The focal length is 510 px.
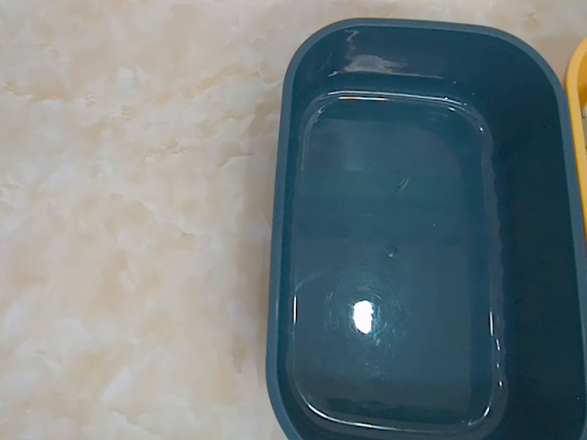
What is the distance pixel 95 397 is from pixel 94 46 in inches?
9.34

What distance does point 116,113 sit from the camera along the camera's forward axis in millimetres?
358

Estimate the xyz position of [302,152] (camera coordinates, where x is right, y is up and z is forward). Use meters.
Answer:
(0.003, 0.045, 0.358)

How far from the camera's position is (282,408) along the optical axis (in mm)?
264

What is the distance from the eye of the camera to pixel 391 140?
370 millimetres

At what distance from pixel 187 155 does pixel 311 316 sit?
0.441 feet

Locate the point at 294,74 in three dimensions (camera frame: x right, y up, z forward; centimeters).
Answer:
(-0.1, 8.2, 30.6)

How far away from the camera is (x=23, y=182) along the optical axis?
0.338m

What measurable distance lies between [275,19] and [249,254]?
0.567 feet

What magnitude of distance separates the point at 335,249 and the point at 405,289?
0.164 feet

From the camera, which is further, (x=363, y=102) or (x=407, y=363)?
(x=363, y=102)

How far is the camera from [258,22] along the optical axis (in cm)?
38.8

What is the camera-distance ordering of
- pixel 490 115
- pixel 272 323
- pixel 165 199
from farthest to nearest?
pixel 490 115 → pixel 165 199 → pixel 272 323

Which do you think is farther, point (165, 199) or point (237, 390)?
point (165, 199)

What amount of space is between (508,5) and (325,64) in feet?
0.550

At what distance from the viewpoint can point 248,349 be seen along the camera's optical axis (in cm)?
33.1

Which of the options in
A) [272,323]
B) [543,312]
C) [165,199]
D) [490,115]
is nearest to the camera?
[272,323]

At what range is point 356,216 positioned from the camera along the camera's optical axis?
355mm

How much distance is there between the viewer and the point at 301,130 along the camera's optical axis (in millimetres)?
360

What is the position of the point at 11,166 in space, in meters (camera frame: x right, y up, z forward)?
(-0.203, 0.036, 0.340)

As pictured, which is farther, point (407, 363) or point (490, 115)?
point (490, 115)

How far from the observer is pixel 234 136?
1.194ft

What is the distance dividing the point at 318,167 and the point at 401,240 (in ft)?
0.232
